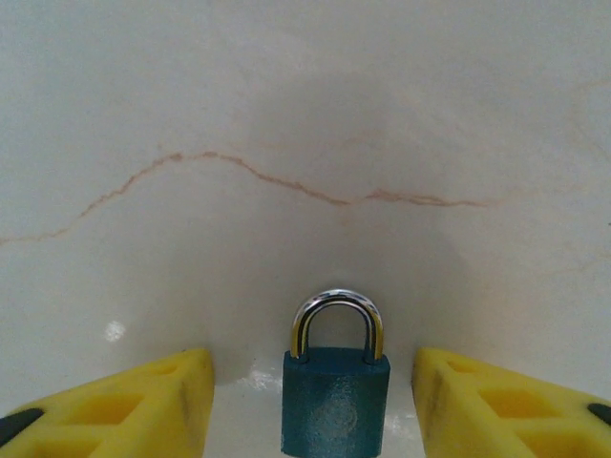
Q1. Where along the depth axis is the spot at pixel (541, 26), counting from the camera (inches)? Just the number.
A1. 2.9

Q2. I'm trying to tell which is farther from the camera, the spot at pixel (123, 236) or the spot at pixel (460, 425).
A2. spot at pixel (123, 236)

Q3. What depth would a depth sensor at the camera report for the chrome shackle located at (336, 310) (inches)? Just the number.
A3. 3.5

Q4. How far are the blue padlock located at (335, 401) and the spot at pixel (541, 26) from each other (inches)? Just the number.
A4. 3.5

Q5. Please determine how far apart the spot at pixel (460, 425) and the chrome shackle located at (336, 310) are. (Unit: inches) Just the number.
A5. 1.4

Q6. The blue padlock located at (335, 401) — depth (inches)? Just the number.
A6. 3.3

